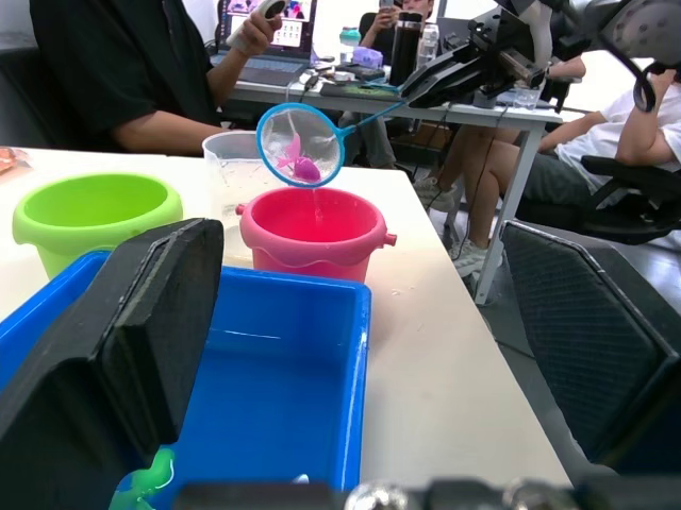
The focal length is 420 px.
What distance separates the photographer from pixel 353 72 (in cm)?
133.3

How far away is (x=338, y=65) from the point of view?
4.650ft

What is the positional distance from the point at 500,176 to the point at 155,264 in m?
1.452

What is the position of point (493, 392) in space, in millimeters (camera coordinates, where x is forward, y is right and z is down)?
(303, 113, 101)

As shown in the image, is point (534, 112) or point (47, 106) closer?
point (47, 106)

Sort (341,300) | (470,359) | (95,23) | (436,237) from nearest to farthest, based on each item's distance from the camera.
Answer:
(341,300), (470,359), (436,237), (95,23)

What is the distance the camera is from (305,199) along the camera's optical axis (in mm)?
377

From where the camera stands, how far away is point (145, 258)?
6.8cm

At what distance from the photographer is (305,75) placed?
1246mm

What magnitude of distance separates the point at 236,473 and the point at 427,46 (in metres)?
1.383

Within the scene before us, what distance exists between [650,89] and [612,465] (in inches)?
16.11

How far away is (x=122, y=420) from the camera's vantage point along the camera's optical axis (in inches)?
2.37

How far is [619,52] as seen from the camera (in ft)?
1.105

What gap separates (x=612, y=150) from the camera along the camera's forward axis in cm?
141.5

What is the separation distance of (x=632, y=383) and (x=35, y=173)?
0.723m

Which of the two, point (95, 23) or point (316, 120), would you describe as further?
point (95, 23)

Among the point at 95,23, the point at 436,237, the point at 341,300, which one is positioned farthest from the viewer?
the point at 95,23

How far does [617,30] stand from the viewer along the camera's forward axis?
330 millimetres

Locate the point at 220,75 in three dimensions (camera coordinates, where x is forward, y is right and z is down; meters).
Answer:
(1.029, -0.294, -0.445)

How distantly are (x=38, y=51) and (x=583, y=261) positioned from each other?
1024 mm

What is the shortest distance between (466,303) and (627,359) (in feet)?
1.132

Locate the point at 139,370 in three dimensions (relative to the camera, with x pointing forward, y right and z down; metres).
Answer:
(0.061, -0.029, 0.017)

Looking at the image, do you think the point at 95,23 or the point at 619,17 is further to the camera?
the point at 95,23
